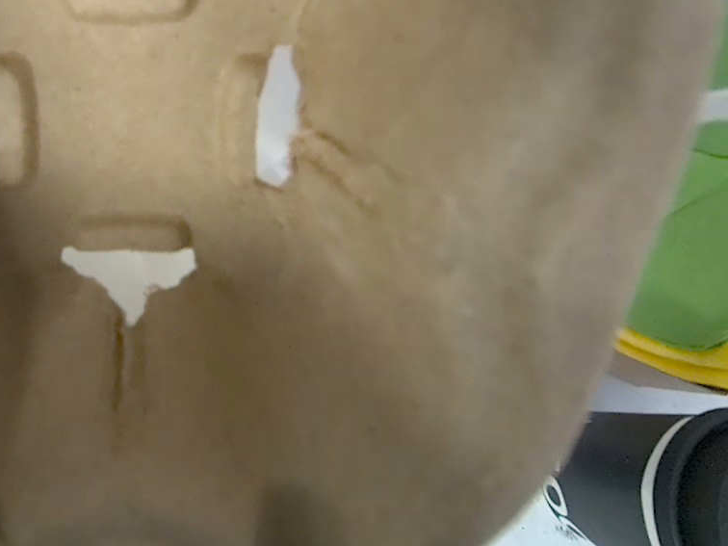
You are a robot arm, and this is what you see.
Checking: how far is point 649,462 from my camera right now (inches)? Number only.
14.7

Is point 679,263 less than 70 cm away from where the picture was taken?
yes

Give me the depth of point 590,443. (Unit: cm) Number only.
41.9

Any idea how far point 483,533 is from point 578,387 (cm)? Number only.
1.8

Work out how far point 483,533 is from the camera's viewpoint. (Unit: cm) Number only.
8.0

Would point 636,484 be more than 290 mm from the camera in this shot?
yes

